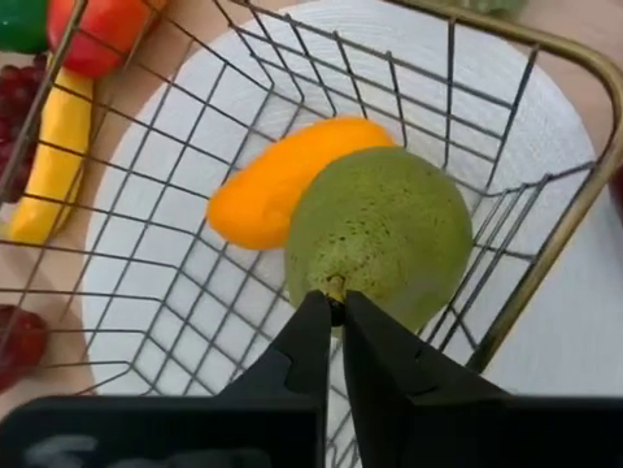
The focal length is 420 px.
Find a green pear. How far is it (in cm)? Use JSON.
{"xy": [380, 242], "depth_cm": 12.8}
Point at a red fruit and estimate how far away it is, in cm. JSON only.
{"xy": [5, 359], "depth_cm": 32.2}
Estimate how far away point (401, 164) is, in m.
0.152
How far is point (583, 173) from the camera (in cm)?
21.0
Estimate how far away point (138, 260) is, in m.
0.295
